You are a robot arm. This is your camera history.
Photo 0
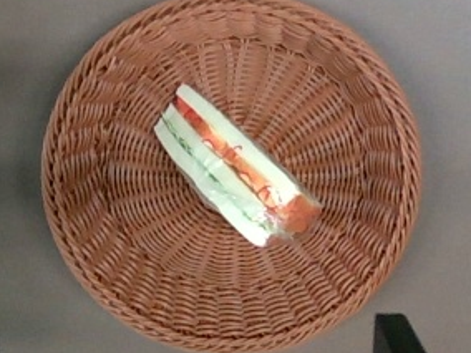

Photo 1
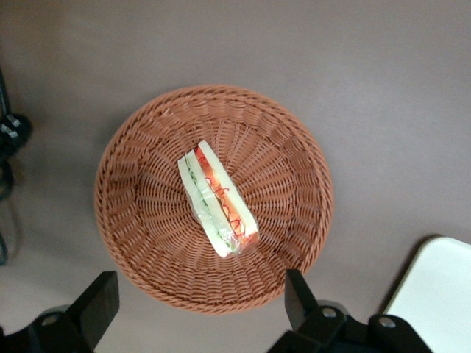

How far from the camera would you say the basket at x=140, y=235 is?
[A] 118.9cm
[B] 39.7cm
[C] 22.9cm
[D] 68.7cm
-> B
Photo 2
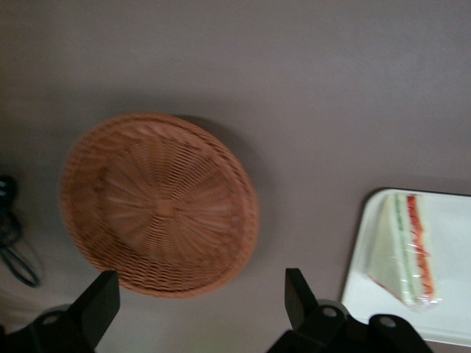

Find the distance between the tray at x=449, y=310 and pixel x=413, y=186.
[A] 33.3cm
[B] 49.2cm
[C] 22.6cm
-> C
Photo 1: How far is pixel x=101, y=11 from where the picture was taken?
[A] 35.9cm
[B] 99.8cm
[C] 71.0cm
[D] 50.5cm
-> A
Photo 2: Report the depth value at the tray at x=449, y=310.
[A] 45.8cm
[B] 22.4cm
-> A
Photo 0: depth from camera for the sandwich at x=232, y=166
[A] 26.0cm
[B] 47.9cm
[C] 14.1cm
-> B
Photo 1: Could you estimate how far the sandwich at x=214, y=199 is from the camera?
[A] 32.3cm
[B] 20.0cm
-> A
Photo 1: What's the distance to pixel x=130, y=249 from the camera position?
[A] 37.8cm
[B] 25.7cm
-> A
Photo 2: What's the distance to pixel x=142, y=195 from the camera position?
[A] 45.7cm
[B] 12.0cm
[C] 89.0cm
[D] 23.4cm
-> A
